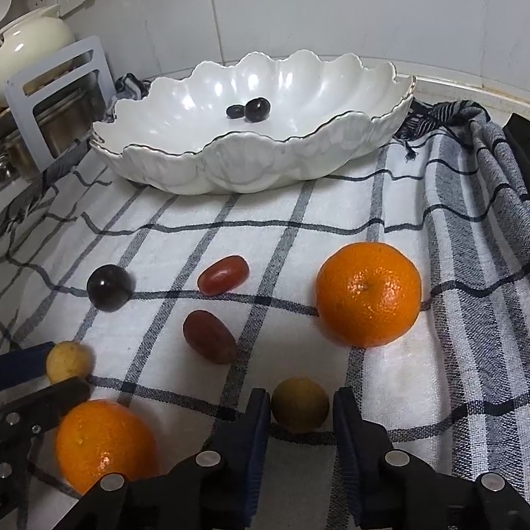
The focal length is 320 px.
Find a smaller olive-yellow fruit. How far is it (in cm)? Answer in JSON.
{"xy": [299, 403], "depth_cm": 11.7}
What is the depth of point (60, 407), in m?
0.118
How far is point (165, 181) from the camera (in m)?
0.182
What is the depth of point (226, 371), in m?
0.148
